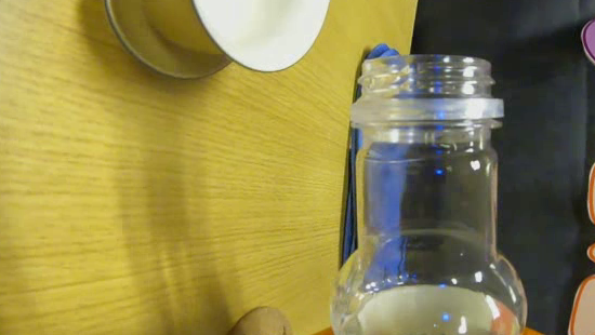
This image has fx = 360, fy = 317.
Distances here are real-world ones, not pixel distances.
How far is pixel (406, 284) away from pixel (552, 283)? Reply in plain English.
It's about 50.2 centimeters.
Work out whether pixel (294, 74) or pixel (500, 155) is the more distant one. Reply in plain English.
It's pixel (500, 155).
I want to know how far pixel (552, 283) is from the camera. Reply in plain English.
39.6 centimeters from the camera.
What's the camera-distance offset of pixel (531, 131) beyond pixel (406, 284)? Reply in plain English.
It's 36.5 centimeters farther away.
Could you tell me how far apart pixel (459, 22) and pixel (500, 155) really are? Reply in plain English.
~30.2 centimeters
